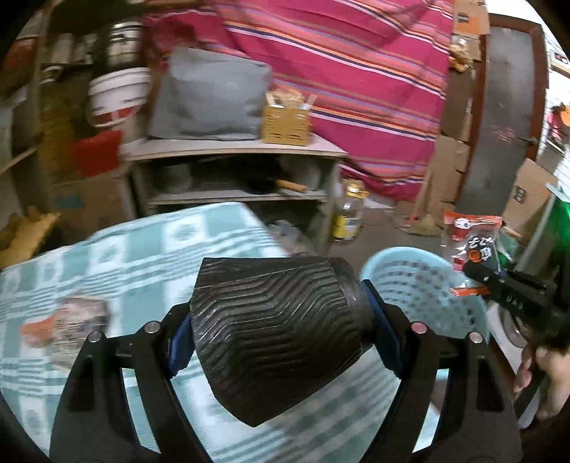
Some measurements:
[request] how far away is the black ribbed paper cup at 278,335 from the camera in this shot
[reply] 7.2 cm.
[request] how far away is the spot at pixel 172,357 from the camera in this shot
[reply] 6.2 cm.
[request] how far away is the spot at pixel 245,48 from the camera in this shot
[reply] 75.0 cm.
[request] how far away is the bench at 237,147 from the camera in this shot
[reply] 65.7 cm.
